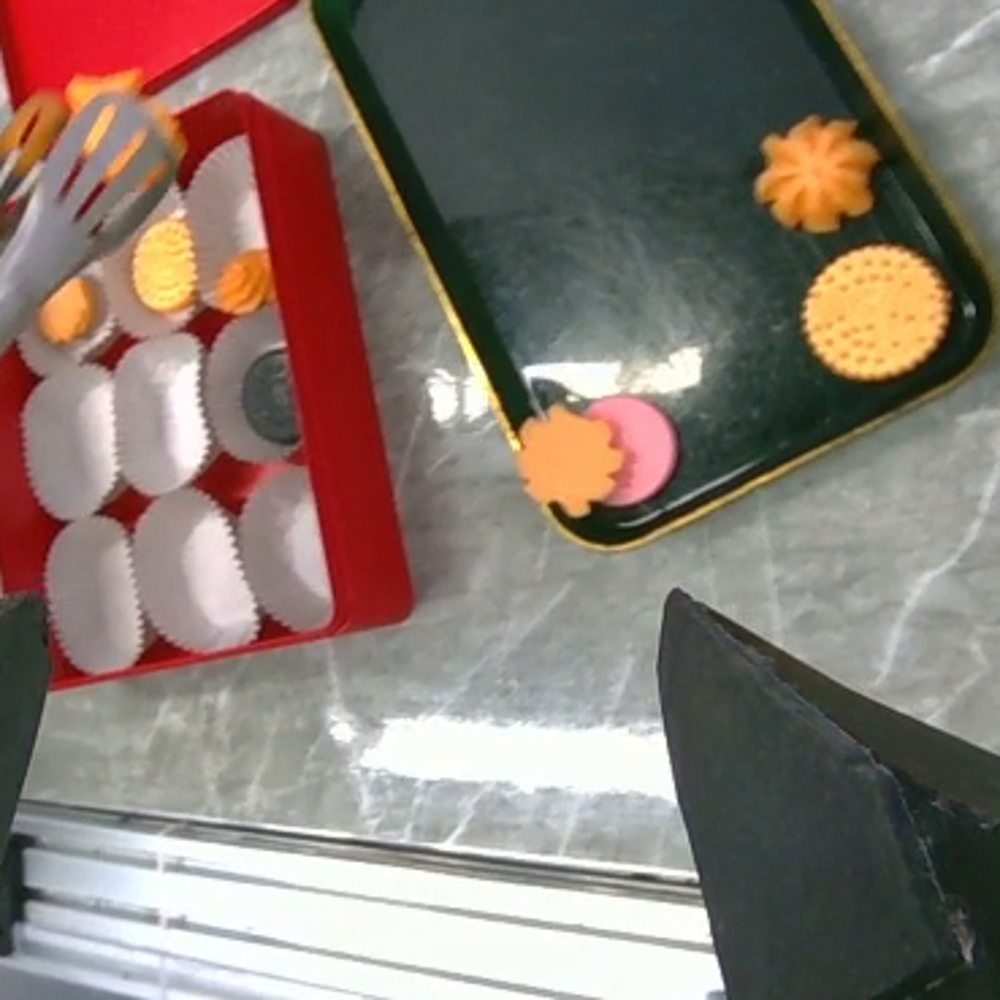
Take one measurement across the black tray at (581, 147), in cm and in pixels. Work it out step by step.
Real span ≈ 18.4 cm
Opposite edges: (427, 260), (843, 38)
Span in pixels = √((843 − 427)² + (260 − 38)²) = 472 px
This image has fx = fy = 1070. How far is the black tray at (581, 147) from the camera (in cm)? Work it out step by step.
Distance = focal length × real span ÷ span in pixels = 1070 × 18.4 ÷ 472 = 41.7 cm
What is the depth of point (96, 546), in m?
0.56
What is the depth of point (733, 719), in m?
0.12
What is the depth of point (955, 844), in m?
0.07
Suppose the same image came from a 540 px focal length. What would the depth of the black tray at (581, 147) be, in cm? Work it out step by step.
Distance = focal length × real span ÷ span in pixels = 540 × 18.4 ÷ 472 = 21.1 cm
